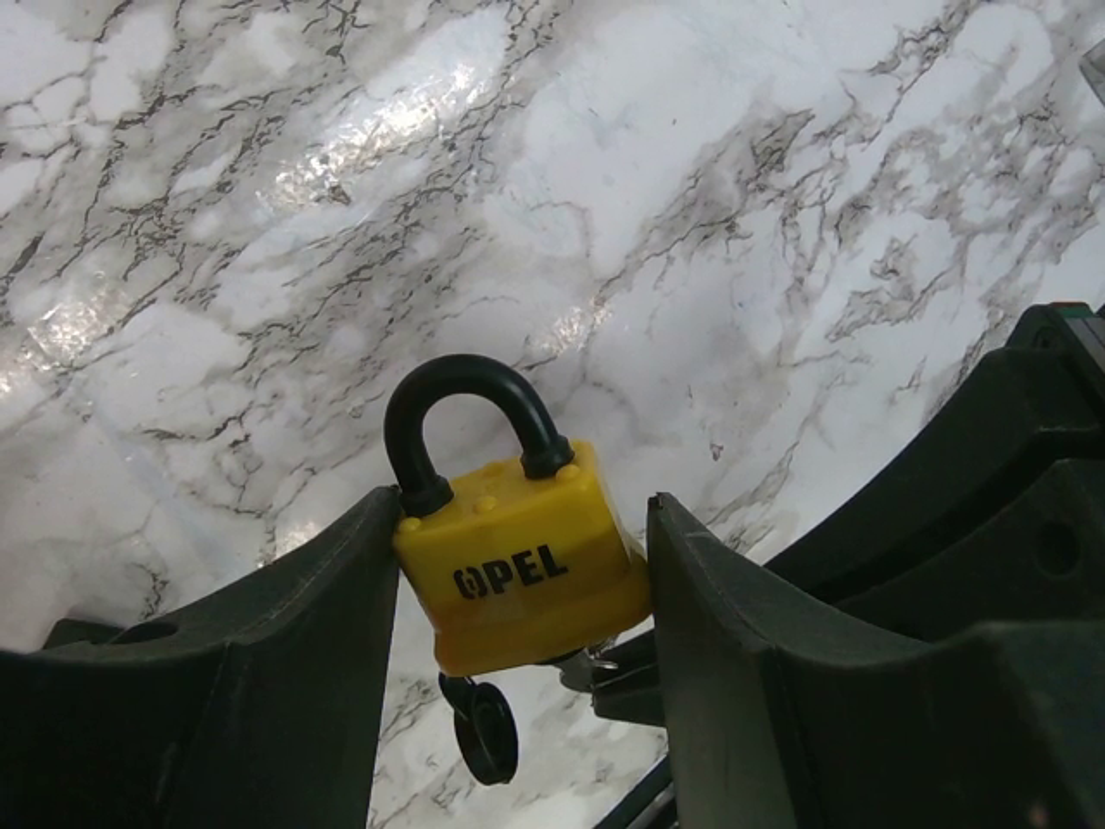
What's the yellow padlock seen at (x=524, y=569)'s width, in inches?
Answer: Close to 1.7 in.
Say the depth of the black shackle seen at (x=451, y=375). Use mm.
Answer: 126 mm.
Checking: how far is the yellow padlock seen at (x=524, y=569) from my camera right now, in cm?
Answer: Approximately 13.1 cm.
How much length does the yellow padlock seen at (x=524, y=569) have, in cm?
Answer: Probably 6.4 cm.
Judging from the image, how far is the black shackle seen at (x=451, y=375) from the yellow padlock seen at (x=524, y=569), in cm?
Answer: The distance is about 4.0 cm.
